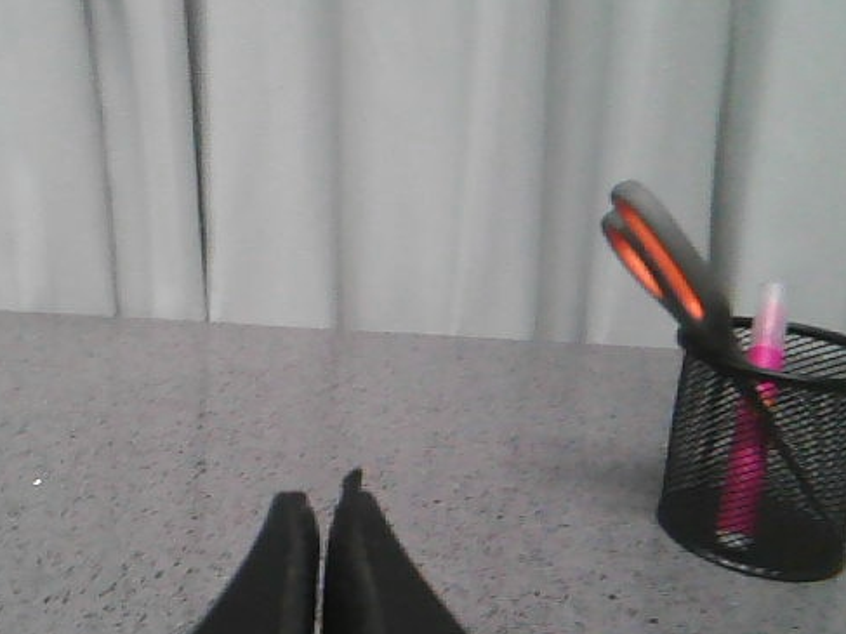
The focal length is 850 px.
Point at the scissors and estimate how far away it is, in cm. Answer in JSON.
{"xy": [643, 231], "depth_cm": 36.1}
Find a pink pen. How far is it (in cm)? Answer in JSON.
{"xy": [735, 527], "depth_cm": 38.4}
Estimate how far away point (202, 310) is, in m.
0.685
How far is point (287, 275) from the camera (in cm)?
67.3
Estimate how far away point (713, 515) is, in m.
0.390
